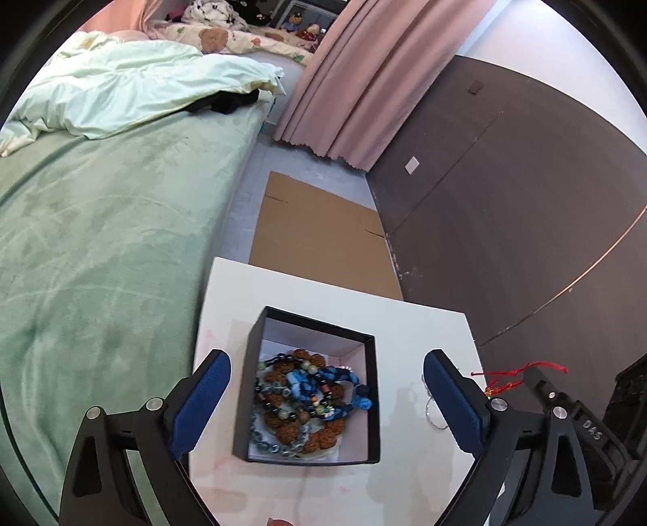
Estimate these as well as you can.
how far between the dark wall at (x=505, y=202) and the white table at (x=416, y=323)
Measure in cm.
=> 69.5
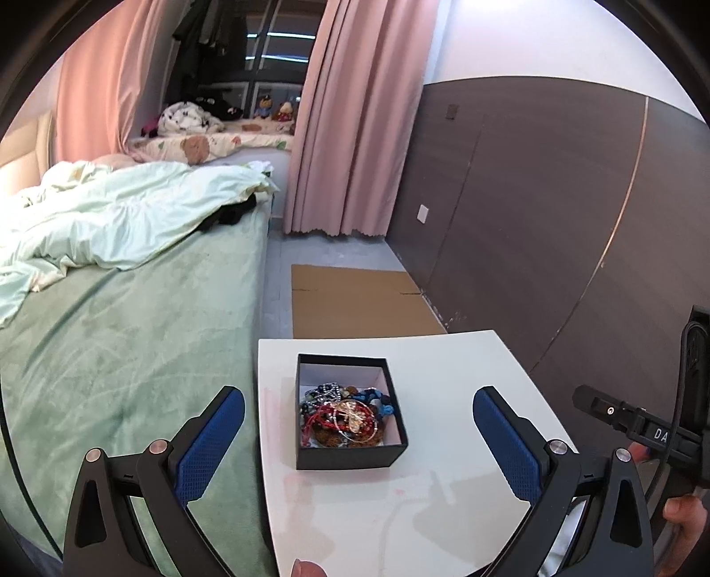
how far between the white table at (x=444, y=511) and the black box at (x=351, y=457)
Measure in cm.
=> 12.6
